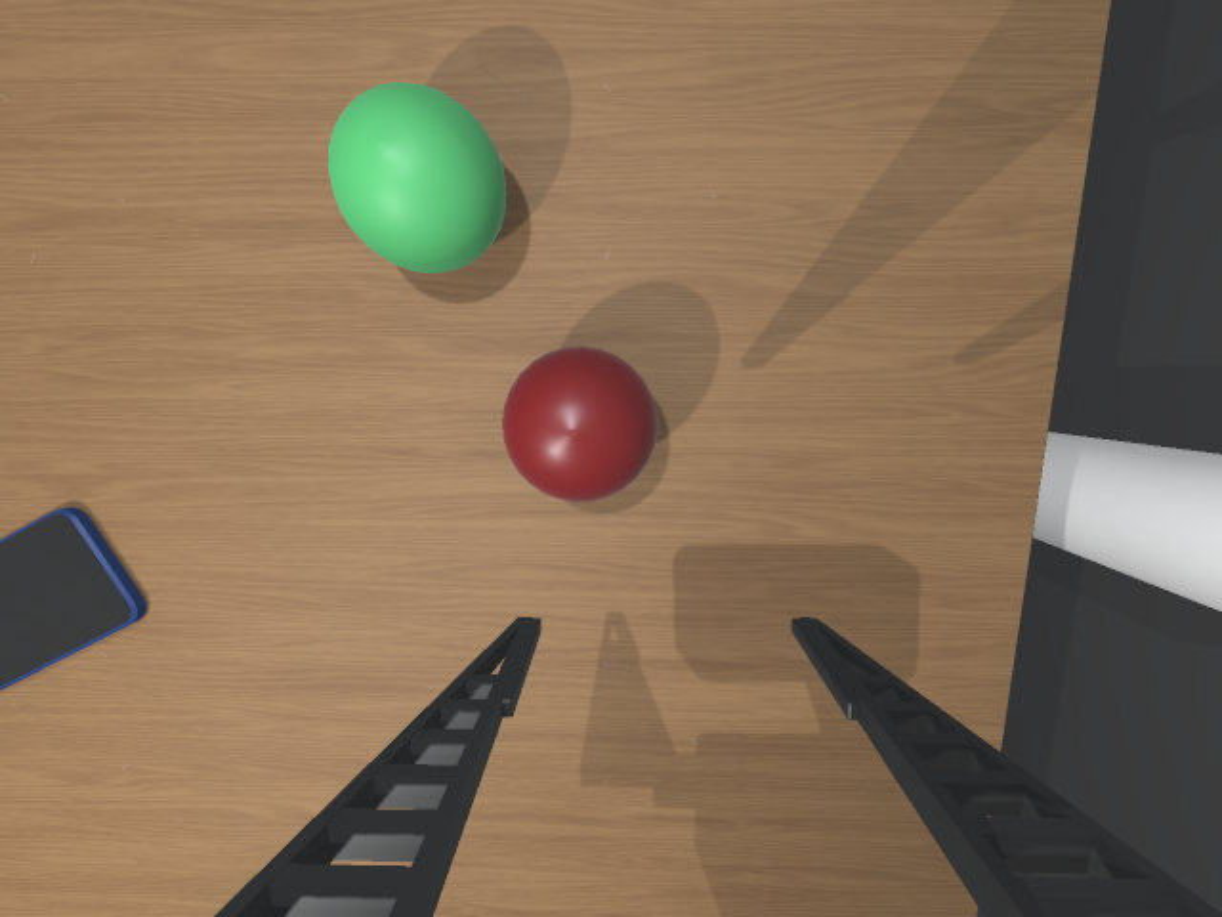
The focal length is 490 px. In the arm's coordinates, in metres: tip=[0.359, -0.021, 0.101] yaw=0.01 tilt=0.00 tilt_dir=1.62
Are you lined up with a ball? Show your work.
Ball: at (579, 425)
Spot straight below the gripper: (647, 512)
Error right in the picture: about -0.028 m
Error up in the picture: about 0.051 m
Picture right, in the arm's axes = (cos(yaw), sin(yaw)) = (cos(0.01), sin(0.01)) = (1.000, 0.010)
Picture up, in the arm's axes = (-sin(yaw), cos(yaw)) = (-0.010, 1.000)
Move = error right * picture right + error up * picture up = -0.028 * (1.000, 0.010) + 0.051 * (-0.010, 1.000) = (-0.029, 0.051) m
Target = tip + move = (0.359, -0.021) + (-0.029, 0.051) = (0.330, 0.030) m
Distance to move = sqrt((-0.029)^2 + 0.051^2) = 0.059 m
Lined up (within 0.02 m)? 0.059 >= 0.02, so no
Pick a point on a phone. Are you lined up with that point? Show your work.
Phone: at (60, 593)
Spot straight below the gripper: (647, 512)
Error right in the picture: about -0.313 m
Error up in the picture: about -0.041 m
Picture right, in the arm's axes = (cos(yaw), sin(yaw)) = (cos(0.01), sin(0.01)) = (1.000, 0.010)
Picture up, in the arm's axes = (-sin(yaw), cos(yaw)) = (-0.010, 1.000)
Move = error right * picture right + error up * picture up = -0.313 * (1.000, 0.010) + (-0.041) * (-0.010, 1.000) = (-0.313, -0.044) m
Target = tip + move = (0.359, -0.021) + (-0.313, -0.044) = (0.046, -0.065) m
Distance to move = sqrt((-0.313)^2 + (-0.044)^2) = 0.316 m
Lined up (within 0.02 m)? 0.316 >= 0.02, so no
